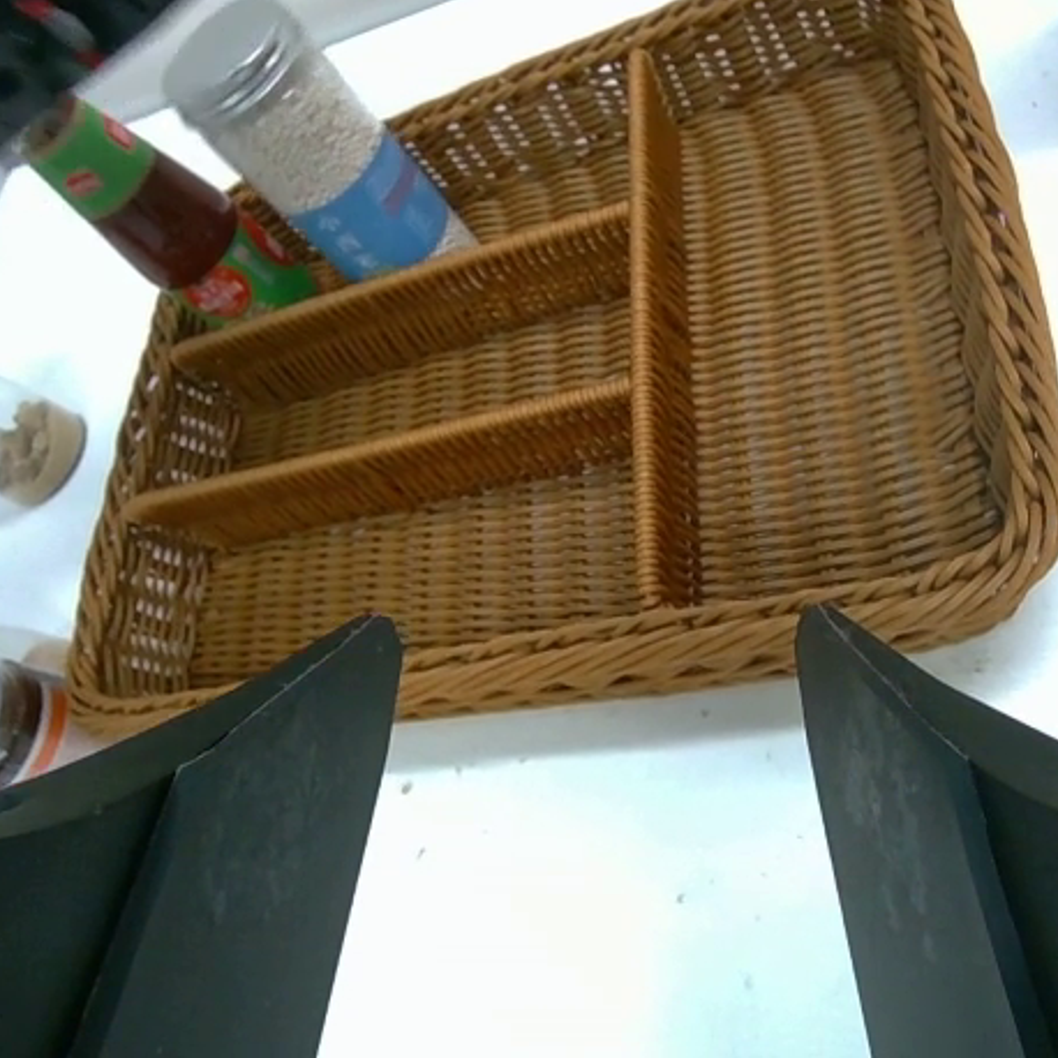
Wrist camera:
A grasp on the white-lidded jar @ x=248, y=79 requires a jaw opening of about 2.2 in.
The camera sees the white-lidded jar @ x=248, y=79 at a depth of 13.1 in.
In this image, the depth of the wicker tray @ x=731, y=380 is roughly 14.4 in.
